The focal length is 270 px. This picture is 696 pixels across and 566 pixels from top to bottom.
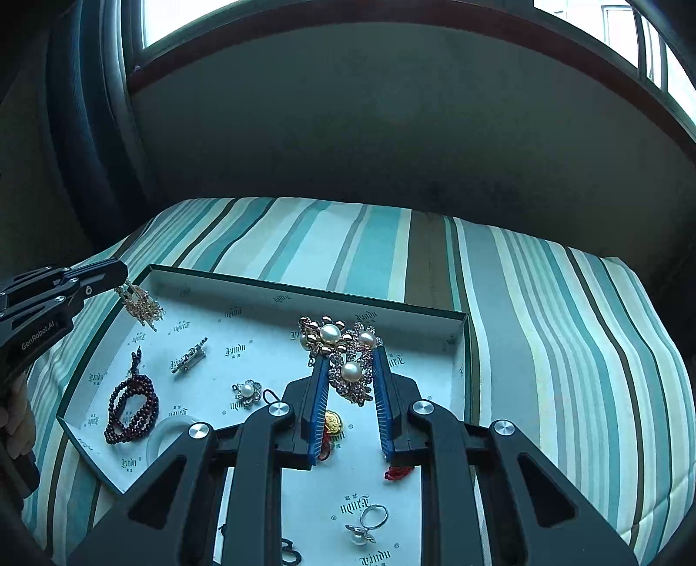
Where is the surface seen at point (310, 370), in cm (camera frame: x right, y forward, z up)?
(-3.1, 19.4, -5.9)

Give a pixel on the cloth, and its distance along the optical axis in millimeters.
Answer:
[544, 314], 240 millimeters

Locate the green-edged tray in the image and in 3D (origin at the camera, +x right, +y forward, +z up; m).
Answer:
[270,348], at (-0.066, 0.208, -0.046)

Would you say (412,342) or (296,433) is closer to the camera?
(296,433)

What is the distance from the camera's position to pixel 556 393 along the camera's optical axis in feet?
0.539

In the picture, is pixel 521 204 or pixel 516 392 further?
pixel 521 204

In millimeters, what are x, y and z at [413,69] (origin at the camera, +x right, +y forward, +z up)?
(122, 374, 433)

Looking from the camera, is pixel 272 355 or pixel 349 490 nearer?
pixel 349 490

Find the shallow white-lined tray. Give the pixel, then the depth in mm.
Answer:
(244,290), 222 mm

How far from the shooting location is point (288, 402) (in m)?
0.085

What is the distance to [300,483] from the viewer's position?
0.137m

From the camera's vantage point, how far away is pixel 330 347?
4.80 inches

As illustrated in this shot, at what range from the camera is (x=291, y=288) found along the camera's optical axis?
0.210m

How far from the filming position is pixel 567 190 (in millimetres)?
449

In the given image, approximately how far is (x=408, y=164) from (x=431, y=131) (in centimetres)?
9.5

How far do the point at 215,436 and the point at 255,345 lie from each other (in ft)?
0.489

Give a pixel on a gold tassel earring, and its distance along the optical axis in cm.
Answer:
[142, 303], 16.6 cm

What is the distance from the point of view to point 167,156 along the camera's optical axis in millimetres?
601

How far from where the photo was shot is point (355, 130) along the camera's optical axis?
19.64 inches

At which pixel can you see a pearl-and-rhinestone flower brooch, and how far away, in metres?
[342, 348], 0.122 metres

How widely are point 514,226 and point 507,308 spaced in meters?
0.443

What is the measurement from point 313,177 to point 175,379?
0.551m
